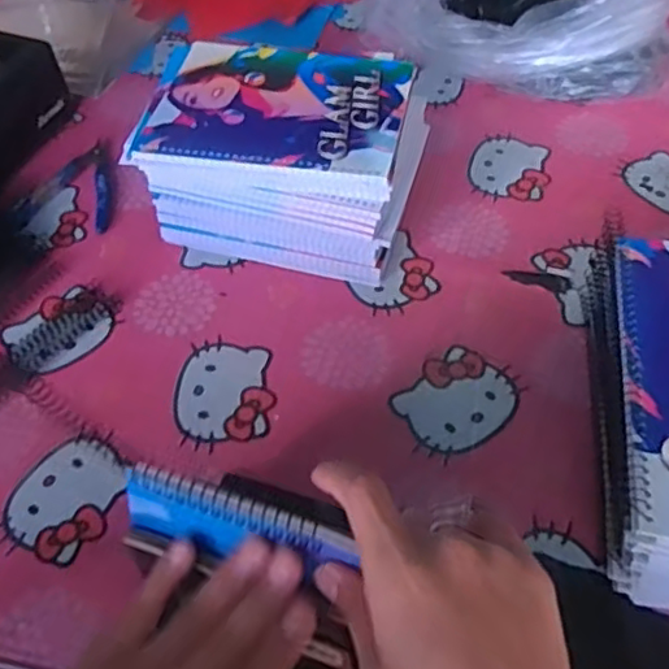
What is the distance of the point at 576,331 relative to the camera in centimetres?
58.9

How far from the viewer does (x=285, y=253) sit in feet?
2.082

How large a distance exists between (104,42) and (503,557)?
76.3cm

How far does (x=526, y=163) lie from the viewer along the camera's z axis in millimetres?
697

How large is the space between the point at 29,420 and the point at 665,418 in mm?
437

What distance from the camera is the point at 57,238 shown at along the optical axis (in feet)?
2.220

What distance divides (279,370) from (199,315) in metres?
0.088

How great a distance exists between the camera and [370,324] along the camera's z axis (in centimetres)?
60.7

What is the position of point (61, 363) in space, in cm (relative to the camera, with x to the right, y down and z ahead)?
(-21.7, 1.7, 60.7)

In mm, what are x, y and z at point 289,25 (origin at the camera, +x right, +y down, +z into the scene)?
(-54, -369, 835)

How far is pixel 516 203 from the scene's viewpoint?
2.204 ft

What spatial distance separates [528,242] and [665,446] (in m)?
0.256

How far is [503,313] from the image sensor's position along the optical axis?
0.604 metres

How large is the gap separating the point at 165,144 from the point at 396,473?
0.295 m

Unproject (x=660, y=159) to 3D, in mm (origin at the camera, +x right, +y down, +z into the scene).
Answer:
(307, -168, 688)

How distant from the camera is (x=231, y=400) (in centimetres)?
57.9

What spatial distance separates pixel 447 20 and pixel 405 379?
385mm

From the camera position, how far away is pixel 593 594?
0.494 metres
